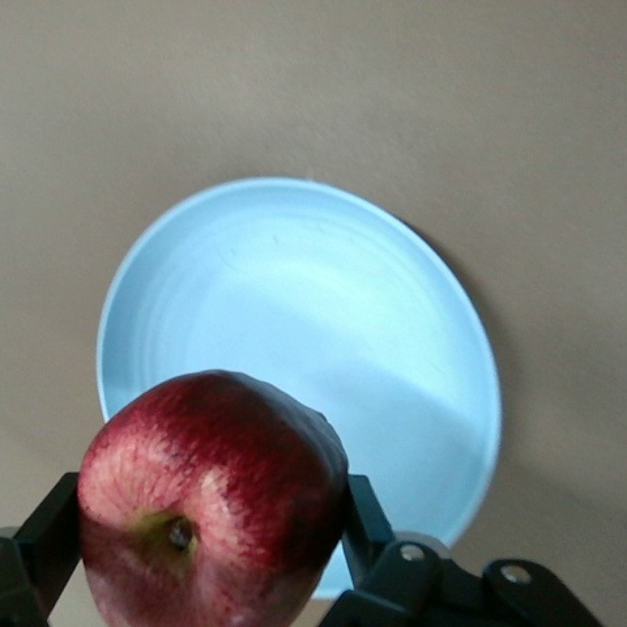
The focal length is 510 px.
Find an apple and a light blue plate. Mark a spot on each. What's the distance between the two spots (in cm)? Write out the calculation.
Apple: pixel (212, 483), depth: about 11.4 cm
Light blue plate: pixel (285, 281), depth: about 24.2 cm
Offset in the image plane: about 6.1 cm
Depth offset = 24.2 - 11.4 = 12.8 cm
Distance = sqrt(offset in the image plane^2 + depth offset^2) = sqrt(6.1^2 + 12.8^2) = 14.2 cm
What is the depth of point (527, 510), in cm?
21.9
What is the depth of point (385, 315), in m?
0.224
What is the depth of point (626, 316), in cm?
19.3
